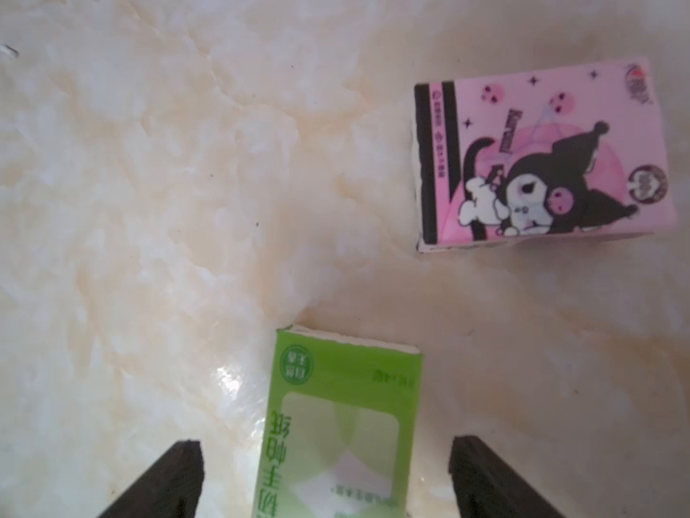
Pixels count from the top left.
How far must the jaws travel forward to reach the level of the green-and-white pocket tissue pack at pixel 337,447 in centimetres? Return JSON.
Answer: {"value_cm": 0.8}
how far should the hand go to the side and up or down to be in front of the dark cartoon character at pixel 540,158
Measure in centimetres. Return JSON. Count right and down as positive.
Answer: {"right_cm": 6.9, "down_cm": -7.5}
Estimate how much forward motion is left before the fingertips draw even with the dark cartoon character at pixel 540,158. Measure in centimetres. Return JSON.
Answer: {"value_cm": 4.6}
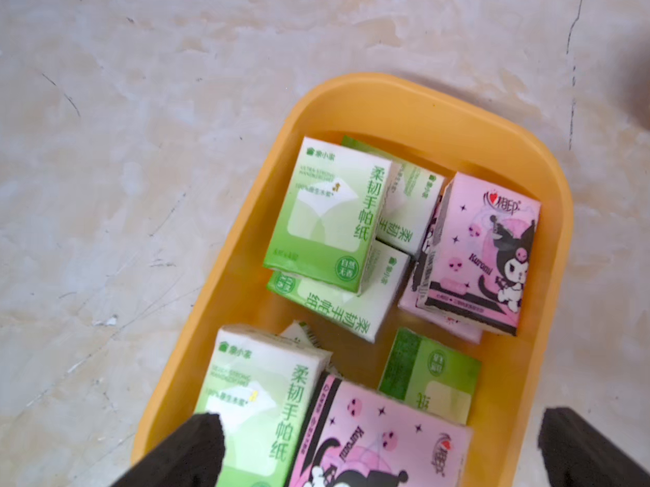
How far must the jaws travel forward to reach the level of the yellow-orange box at pixel 546,284 in centimetres? Return JSON.
Answer: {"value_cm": 9.4}
how far should the hand go to the side and up or down to be in front of the tissues at pixel 324,214
Measure in centimetres. Return JSON. Count right and down as positive.
Answer: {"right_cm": -3.0, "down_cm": -1.5}
Estimate how much forward motion is left before the fingertips draw even with the tissues at pixel 324,214. Measure in centimetres. Return JSON.
Answer: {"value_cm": 11.6}
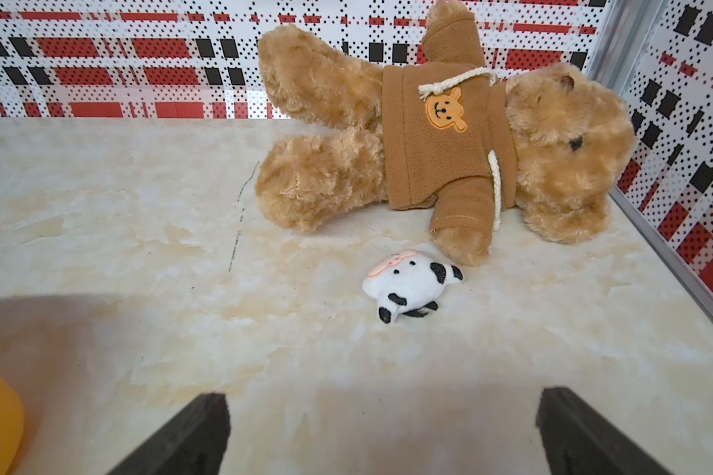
How far must the jaws travel forward to reach the level of the bear at pixel 442,136 in centimetres? Return JSON.
Answer: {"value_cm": 20.5}
how far should the hand go to the side and up or down to be in front of the bear at pixel 442,136
Measure in centimetres. Return JSON. Positive means right and down.
Answer: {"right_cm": 4.8, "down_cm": -2.7}
Estimate how much forward motion is left before the fingertips draw even with the cow plush at pixel 408,286. Measure in centimetres. Return JSON.
Answer: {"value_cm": 12.8}
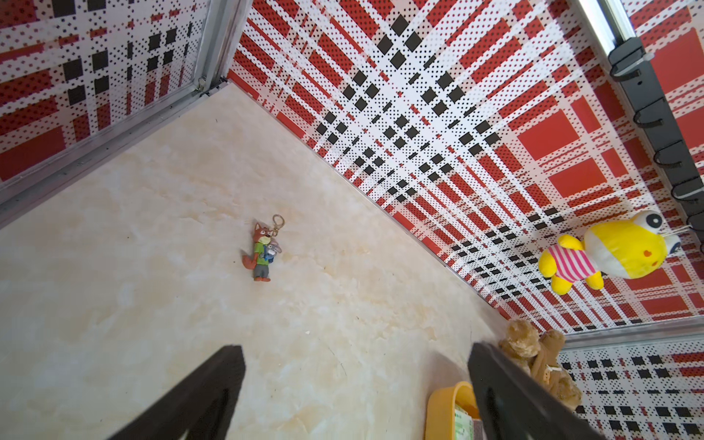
How far must the jaws travel forward to reach the level of the fox keychain charm at pixel 263,251 in centimetres? Return JSON.
Answer: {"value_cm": 23.6}
